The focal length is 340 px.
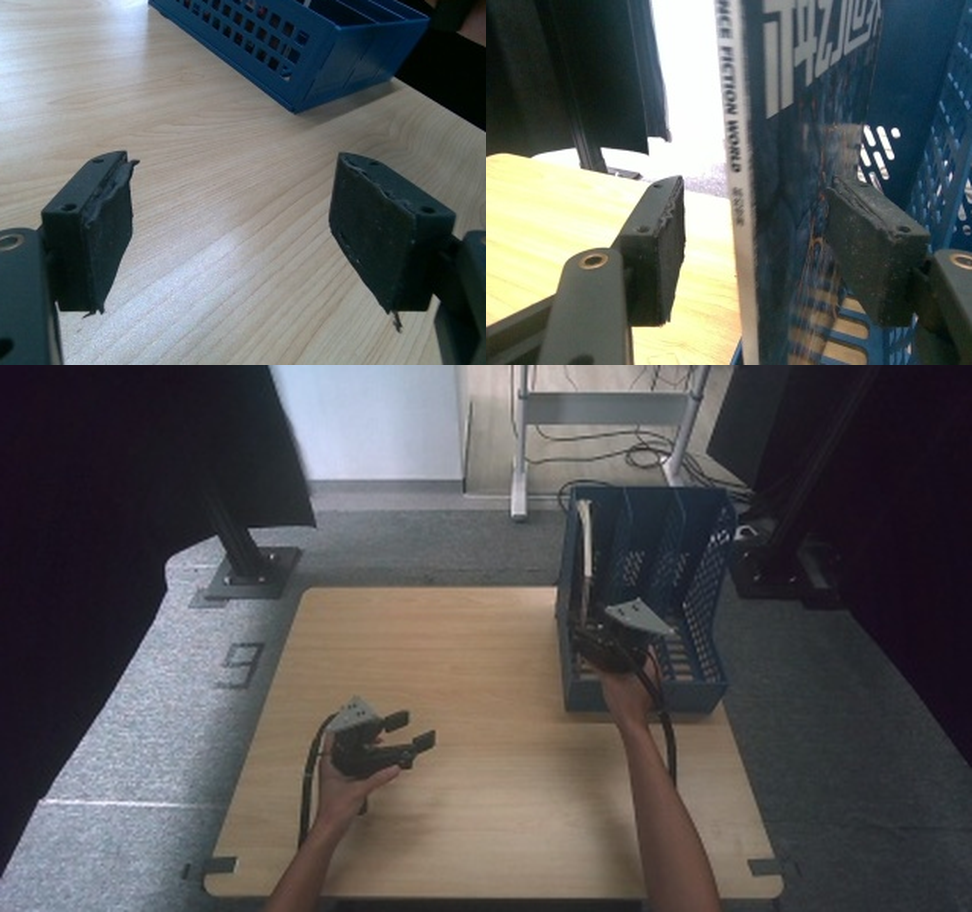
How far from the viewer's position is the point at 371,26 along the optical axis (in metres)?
0.329

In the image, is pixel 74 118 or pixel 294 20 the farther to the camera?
pixel 294 20

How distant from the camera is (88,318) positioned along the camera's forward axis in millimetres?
150

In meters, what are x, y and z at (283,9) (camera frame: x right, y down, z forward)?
(0.037, -0.158, 0.316)

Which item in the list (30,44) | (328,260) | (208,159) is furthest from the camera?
(30,44)

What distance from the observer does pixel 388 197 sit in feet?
0.279

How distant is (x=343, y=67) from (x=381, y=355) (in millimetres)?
266

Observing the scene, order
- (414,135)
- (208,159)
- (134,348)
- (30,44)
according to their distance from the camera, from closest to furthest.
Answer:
(134,348)
(208,159)
(30,44)
(414,135)

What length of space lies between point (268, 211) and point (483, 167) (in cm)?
30.1

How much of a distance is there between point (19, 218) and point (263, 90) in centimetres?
26.3

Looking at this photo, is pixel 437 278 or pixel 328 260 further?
pixel 328 260

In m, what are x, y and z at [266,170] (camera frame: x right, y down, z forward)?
(0.018, -0.009, 0.269)

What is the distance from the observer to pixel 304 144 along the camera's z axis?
1.037 ft

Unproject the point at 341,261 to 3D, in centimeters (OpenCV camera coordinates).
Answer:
(6.4, 5.2, 22.9)

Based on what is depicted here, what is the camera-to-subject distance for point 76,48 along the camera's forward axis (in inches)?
11.82

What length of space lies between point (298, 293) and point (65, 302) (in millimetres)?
150

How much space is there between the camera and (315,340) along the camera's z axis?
183 mm

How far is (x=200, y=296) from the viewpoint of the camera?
0.177 m

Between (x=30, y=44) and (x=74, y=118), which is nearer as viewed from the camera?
(x=74, y=118)

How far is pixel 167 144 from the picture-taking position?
0.826 feet

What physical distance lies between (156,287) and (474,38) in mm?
306

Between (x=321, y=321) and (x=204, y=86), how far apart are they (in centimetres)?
23.1

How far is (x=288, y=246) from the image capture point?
222 millimetres
